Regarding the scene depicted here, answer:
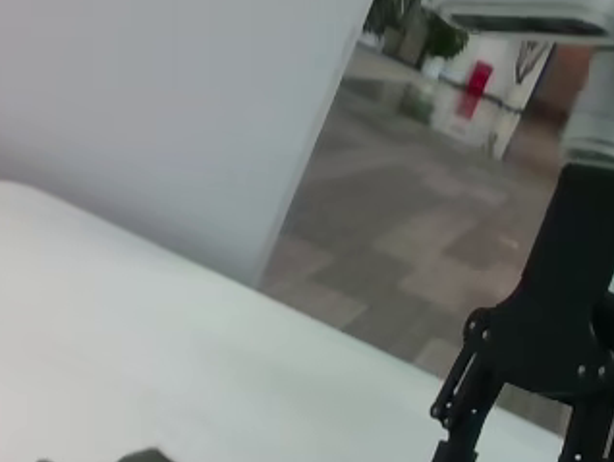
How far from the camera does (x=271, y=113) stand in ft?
2.912

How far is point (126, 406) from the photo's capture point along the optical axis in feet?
1.951

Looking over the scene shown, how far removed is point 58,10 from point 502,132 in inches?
237.84

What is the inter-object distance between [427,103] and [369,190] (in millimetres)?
1549

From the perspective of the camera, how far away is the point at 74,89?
0.923m

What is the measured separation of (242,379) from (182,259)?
20.4cm

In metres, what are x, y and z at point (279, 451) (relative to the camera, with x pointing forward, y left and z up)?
(0.610, 0.015, -0.115)

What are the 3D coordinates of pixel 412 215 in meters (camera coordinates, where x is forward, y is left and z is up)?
(5.254, -0.470, 0.070)

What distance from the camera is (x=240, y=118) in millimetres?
894

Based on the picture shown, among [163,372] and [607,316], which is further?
[163,372]

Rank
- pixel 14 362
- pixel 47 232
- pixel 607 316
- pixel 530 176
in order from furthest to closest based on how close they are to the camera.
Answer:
pixel 530 176 > pixel 47 232 > pixel 14 362 > pixel 607 316

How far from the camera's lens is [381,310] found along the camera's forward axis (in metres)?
3.681

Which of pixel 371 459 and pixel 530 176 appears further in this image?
pixel 530 176

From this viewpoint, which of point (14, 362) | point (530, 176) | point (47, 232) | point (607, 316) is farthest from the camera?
point (530, 176)

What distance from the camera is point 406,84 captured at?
686.5cm

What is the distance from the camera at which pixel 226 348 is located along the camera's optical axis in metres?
0.727

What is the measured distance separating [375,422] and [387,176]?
529.8 centimetres

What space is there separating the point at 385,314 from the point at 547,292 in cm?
317.7

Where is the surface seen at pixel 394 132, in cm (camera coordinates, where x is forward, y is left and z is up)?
(718.5, -53.4, 59.9)

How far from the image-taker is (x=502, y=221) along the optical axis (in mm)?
6076

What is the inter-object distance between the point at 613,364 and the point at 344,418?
24.8 cm

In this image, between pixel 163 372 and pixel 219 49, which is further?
pixel 219 49

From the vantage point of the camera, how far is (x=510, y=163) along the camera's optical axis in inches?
269.38
